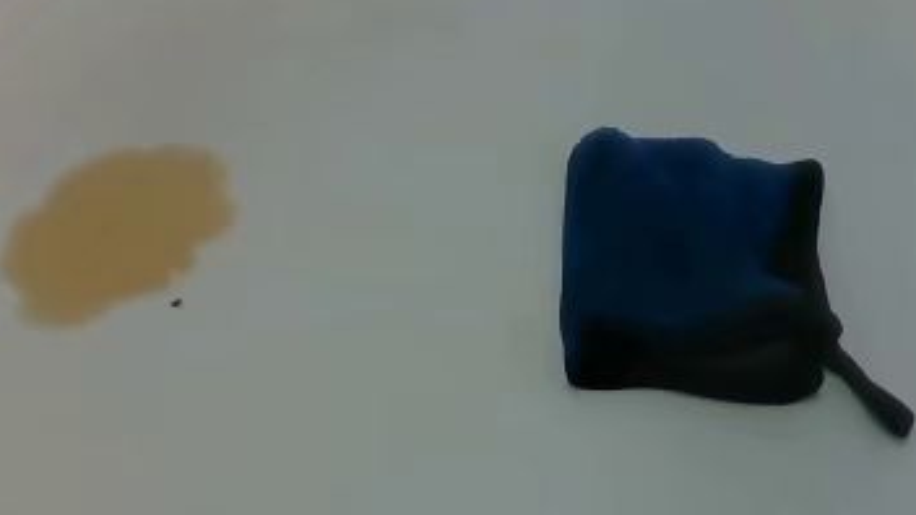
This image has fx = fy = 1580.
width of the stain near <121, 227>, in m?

0.091 meters

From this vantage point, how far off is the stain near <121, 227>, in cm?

61.8 centimeters

